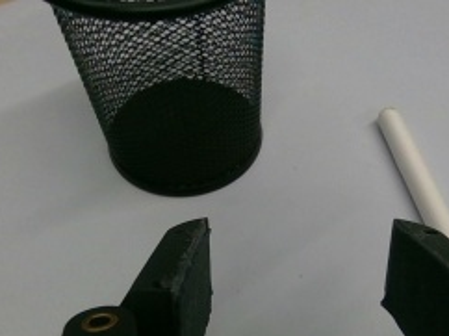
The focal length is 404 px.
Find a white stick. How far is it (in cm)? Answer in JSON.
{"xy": [420, 175], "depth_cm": 20.3}
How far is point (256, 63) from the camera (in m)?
0.171
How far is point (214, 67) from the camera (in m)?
0.151
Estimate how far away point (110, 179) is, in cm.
21.2
